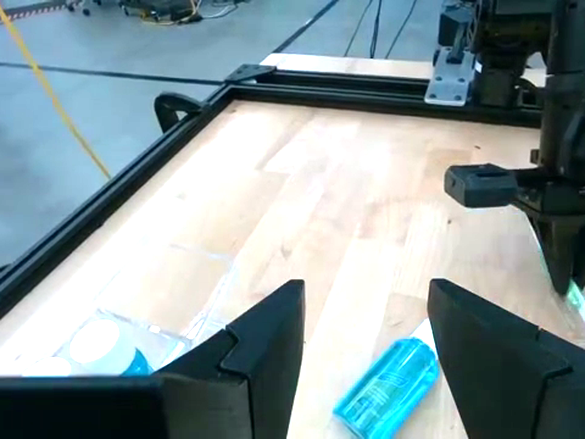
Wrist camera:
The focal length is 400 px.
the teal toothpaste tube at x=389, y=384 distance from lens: 0.232 m
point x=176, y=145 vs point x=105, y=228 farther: point x=176, y=145
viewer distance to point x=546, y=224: 0.261 m
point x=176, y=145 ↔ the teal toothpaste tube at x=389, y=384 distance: 0.386 m
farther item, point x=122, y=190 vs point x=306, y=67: point x=306, y=67
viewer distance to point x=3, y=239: 1.777 m
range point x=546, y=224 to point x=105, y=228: 0.395 m
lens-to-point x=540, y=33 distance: 0.378 m
